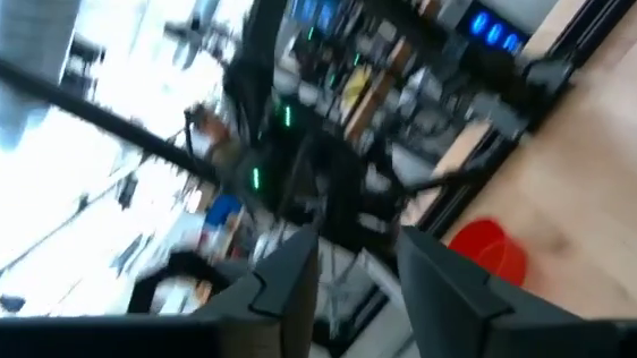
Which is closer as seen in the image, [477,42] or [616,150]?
[616,150]

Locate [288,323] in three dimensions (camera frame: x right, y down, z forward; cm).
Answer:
(-0.5, 2.5, 6.3)

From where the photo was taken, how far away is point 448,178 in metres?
0.60

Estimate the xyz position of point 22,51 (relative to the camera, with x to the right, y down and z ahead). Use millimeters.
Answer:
(-1809, -780, 2274)

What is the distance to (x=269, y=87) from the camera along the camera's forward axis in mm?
419

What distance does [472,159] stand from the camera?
2.085 ft

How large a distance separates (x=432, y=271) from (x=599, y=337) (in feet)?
0.14

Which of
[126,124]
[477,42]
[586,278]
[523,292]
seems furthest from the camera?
[126,124]

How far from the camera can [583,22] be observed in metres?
0.53

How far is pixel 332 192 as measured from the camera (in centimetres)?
44.0

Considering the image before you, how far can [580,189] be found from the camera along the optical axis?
1.380ft

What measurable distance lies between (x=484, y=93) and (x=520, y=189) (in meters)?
0.15

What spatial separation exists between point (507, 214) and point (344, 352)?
18.29 inches

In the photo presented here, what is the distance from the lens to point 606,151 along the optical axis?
1.351ft

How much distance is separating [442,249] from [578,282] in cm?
38.1

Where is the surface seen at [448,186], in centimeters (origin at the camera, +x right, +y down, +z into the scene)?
(21.6, 1.2, 60.3)

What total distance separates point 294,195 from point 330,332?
0.49 metres

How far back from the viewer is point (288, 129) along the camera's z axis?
16.74 inches

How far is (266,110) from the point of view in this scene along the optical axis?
0.42m

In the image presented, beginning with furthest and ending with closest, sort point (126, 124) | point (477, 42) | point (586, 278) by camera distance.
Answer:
point (126, 124), point (477, 42), point (586, 278)

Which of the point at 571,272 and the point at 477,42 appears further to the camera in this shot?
the point at 477,42

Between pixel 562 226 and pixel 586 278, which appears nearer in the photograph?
pixel 586 278

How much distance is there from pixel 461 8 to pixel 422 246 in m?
2.61
